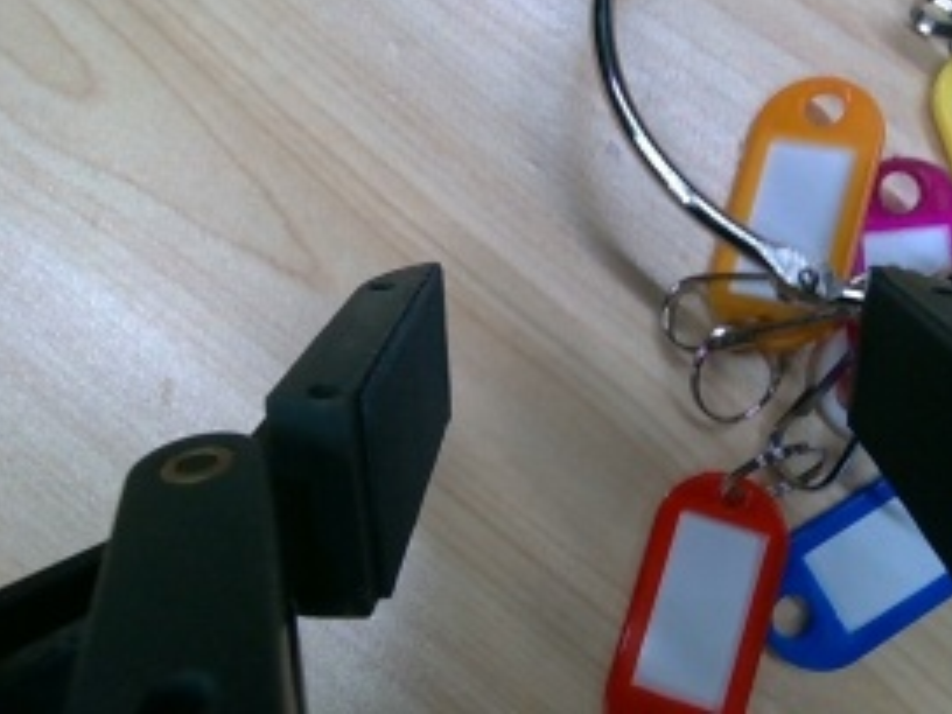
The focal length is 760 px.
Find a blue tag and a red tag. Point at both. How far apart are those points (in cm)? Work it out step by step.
Blue tag: pixel (866, 582), depth ~ 12.4 cm
Red tag: pixel (698, 621), depth ~ 12.0 cm
Offset across the image ~ 2.8 cm
Depth offset = 12.4 - 12.0 = 0.4 cm
Distance = sqrt(offset across the image**2 + depth offset**2) = sqrt(2.8**2 + 0.4**2) = 2.8 cm
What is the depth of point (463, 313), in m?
0.127
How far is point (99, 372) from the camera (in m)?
0.120
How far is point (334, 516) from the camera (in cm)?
6.9
